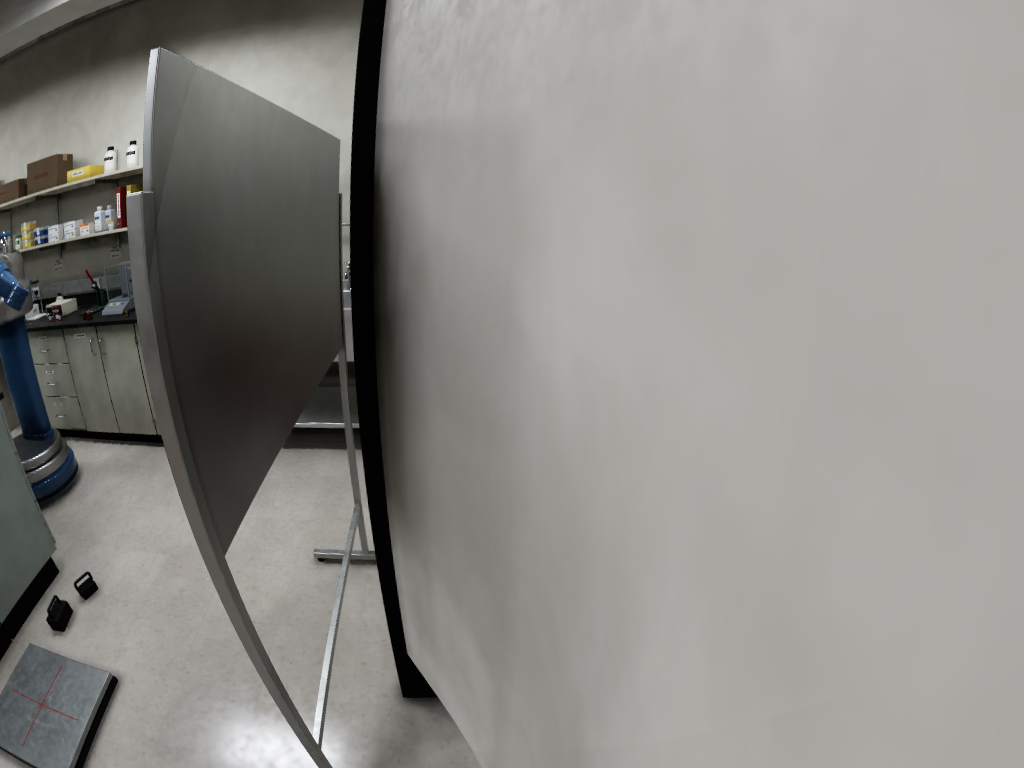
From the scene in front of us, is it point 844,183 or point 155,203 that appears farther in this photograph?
point 155,203

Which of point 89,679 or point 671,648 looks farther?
point 89,679

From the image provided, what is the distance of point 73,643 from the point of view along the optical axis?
1073 millimetres

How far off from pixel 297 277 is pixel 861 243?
108.6 cm

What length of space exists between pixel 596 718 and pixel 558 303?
0.966 ft

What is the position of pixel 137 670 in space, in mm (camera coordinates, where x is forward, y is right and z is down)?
(1099, -1382, 1057)

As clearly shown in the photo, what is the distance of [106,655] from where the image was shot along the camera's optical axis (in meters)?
1.10

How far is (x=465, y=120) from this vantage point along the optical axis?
0.47 m

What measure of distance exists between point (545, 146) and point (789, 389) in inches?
11.56

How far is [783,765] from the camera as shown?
75mm

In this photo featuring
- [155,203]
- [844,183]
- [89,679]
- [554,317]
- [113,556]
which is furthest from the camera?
[113,556]

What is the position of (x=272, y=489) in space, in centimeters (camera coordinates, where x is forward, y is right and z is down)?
(229.6, -131.5, 57.9)

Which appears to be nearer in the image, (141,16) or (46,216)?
(141,16)

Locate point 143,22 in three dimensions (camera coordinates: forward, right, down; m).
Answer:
(1.884, -2.663, -2.612)

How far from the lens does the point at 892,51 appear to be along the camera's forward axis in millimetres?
55

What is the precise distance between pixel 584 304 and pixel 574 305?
0.02 meters

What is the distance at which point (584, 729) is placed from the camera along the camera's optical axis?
0.28 metres

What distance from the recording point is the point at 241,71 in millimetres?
2243

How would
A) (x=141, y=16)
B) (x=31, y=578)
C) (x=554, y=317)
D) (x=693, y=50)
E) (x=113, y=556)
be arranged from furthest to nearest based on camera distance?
1. (x=141, y=16)
2. (x=113, y=556)
3. (x=31, y=578)
4. (x=554, y=317)
5. (x=693, y=50)

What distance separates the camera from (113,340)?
2188mm

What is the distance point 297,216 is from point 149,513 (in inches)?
81.01

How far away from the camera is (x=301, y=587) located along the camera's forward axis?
169.1 cm

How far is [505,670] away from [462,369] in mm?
418
